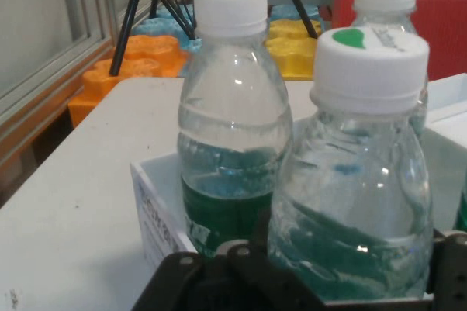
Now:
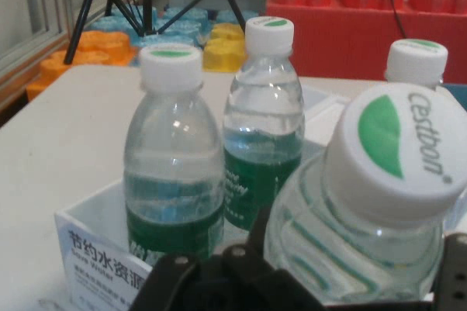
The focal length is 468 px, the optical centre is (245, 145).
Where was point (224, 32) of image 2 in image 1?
[284, 30]
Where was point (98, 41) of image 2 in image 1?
[145, 47]
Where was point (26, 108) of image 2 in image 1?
[69, 138]
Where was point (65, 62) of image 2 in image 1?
[111, 73]
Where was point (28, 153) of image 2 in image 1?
[73, 205]
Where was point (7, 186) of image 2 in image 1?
[46, 259]
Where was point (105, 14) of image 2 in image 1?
[150, 15]
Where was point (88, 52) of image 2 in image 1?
[135, 60]
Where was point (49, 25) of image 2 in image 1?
[90, 31]
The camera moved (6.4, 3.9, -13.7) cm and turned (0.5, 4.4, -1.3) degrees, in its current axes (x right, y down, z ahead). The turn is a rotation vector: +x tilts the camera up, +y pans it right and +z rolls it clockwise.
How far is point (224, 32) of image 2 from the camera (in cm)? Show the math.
Same point in image 1: (284, 30)
Lens distortion: small
Corrected for the turn = (284, 30) rotated by (-0.5, -4.4, 1.3) degrees = (250, 35)
Disparity in x = 250 - 224 = 26 px
Pixels from centre = 250 - 245 = 5 px
Depth = (focal length · move right - pixels from centre · move ahead) / disparity = (468 · 6.4 - 5 · (-13.7)) / 26 = (2995.2 - (-68.5)) / 26 = 3063.7 / 26 = 117.8 cm
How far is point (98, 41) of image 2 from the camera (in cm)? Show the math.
Same point in image 1: (145, 47)
Lens distortion: small
Corrected for the turn = (145, 47) rotated by (-0.5, -4.4, 1.3) degrees = (109, 47)
Disparity in x = 109 - 98 = 11 px
Pixels from centre = 109 - 245 = -136 px
Depth = (focal length · move right - pixels from centre · move ahead) / disparity = (468 · 6.4 - (-136) · (-13.7)) / 11 = (2995.2 - 1863.2) / 11 = 1132 / 11 = 102.9 cm
